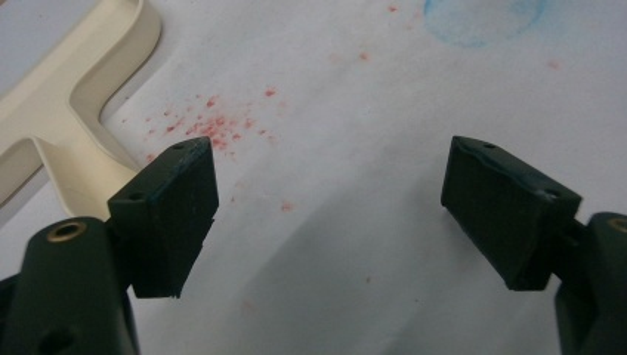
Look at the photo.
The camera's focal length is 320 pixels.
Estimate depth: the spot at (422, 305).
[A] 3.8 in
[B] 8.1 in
A
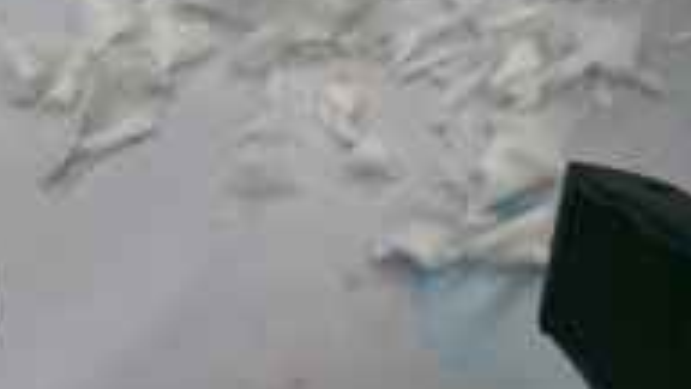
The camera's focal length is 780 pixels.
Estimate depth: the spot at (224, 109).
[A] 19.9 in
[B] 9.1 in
B
